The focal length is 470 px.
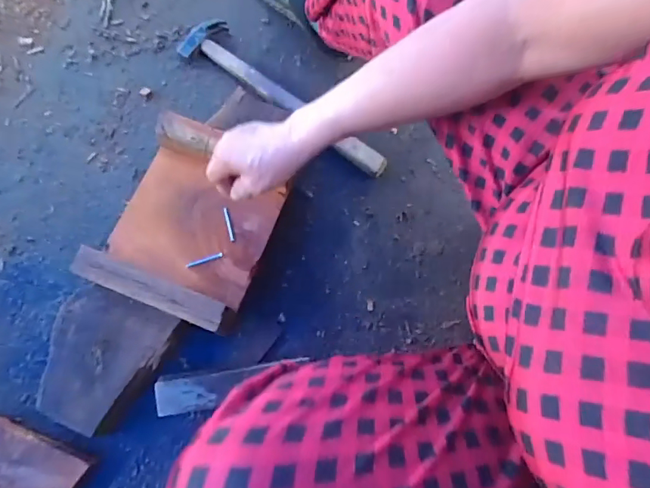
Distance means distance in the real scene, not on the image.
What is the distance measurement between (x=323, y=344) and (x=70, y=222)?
1.358 ft

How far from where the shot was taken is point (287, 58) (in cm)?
78.3

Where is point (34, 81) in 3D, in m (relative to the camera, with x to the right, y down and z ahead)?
(-0.476, -0.266, 0.771)

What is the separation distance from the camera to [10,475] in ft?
1.923

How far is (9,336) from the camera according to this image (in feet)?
2.149

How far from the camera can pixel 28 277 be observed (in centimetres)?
67.5

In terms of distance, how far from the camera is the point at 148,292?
1.840 feet

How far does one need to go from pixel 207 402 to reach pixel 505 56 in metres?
0.493

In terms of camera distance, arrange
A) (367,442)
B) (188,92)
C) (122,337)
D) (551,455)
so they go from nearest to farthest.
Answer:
1. (551,455)
2. (367,442)
3. (122,337)
4. (188,92)

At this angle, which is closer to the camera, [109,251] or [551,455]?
[551,455]

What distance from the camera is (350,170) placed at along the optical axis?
724mm

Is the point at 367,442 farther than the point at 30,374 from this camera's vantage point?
No

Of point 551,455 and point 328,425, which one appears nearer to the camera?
point 551,455

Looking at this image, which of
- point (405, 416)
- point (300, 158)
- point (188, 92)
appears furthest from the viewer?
point (188, 92)

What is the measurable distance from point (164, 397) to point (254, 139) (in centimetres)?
33.5

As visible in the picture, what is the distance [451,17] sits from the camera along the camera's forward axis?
1.113 ft

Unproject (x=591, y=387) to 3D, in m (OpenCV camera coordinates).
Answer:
(0.121, 0.065, 0.214)

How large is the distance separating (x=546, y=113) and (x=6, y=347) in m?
0.720

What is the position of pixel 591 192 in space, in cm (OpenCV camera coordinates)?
(13.6, -2.6, 24.1)

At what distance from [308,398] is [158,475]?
17.34 inches

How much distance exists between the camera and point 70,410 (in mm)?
581

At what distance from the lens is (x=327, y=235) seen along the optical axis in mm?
700

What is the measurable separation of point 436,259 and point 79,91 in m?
0.631
